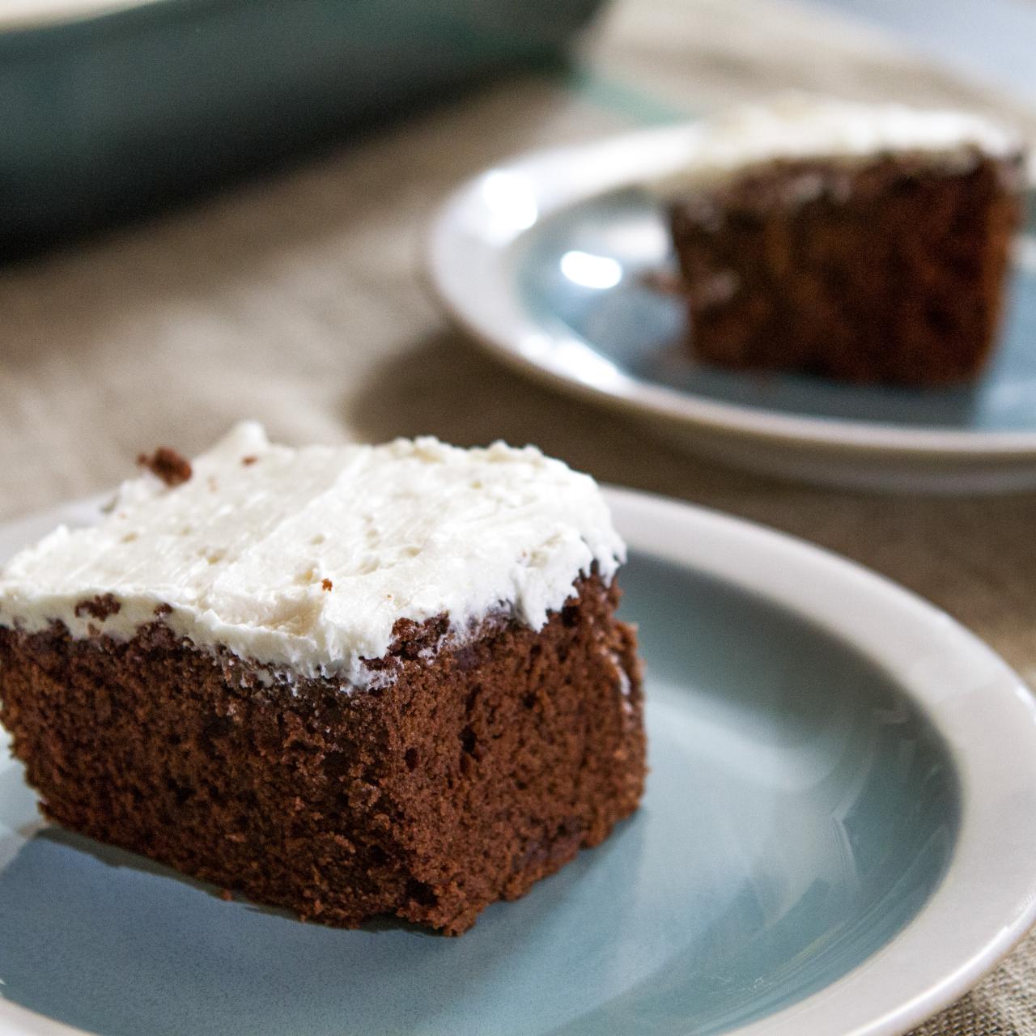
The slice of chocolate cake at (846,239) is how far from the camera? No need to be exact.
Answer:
approximately 47 cm
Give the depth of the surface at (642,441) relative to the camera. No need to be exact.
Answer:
approximately 45 cm
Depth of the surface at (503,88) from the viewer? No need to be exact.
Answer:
approximately 62 cm
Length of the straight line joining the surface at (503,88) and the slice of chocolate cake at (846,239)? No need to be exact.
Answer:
approximately 17 cm
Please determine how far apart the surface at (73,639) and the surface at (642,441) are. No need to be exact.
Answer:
approximately 15 cm
